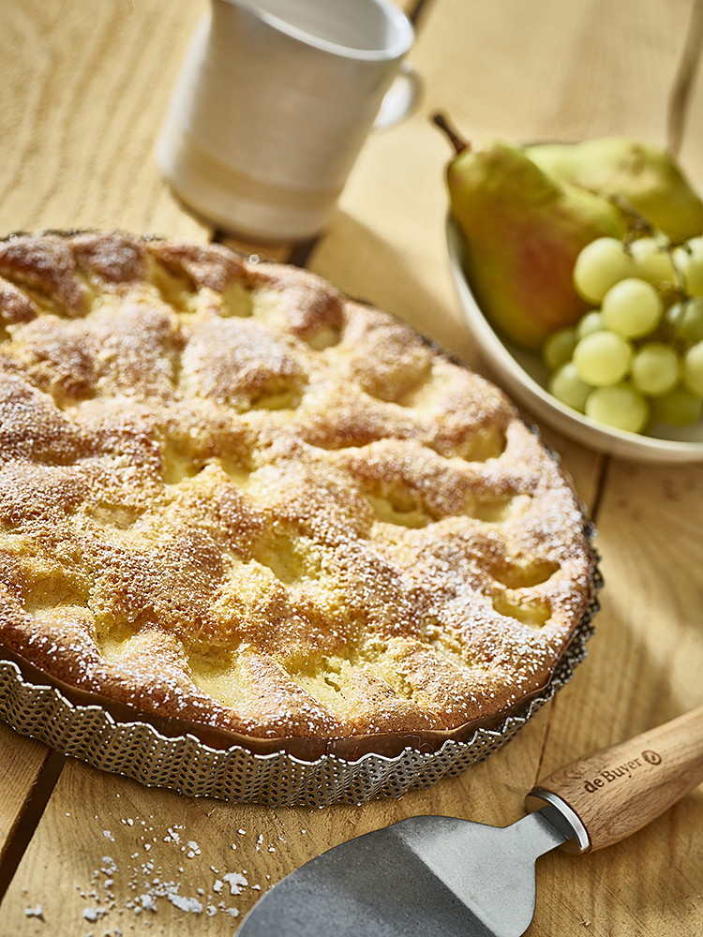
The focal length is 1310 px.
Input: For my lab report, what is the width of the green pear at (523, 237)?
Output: 7.0 centimeters
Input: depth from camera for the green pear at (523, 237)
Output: 58.6 centimeters
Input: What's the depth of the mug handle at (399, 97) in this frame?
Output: 61.2 centimeters
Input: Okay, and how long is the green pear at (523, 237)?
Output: 10.8 centimeters
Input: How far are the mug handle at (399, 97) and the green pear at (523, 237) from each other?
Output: 9.2 centimeters
